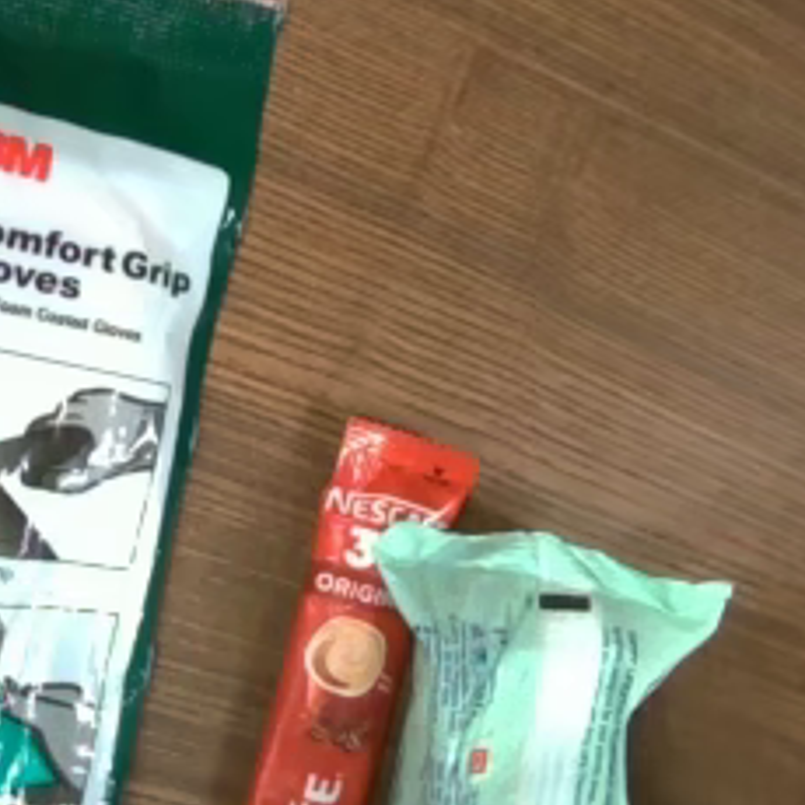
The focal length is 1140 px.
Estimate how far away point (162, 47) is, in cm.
24.5
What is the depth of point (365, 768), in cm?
23.9
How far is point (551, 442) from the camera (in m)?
0.276
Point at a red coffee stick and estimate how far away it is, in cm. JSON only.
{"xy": [400, 474], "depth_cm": 25.2}
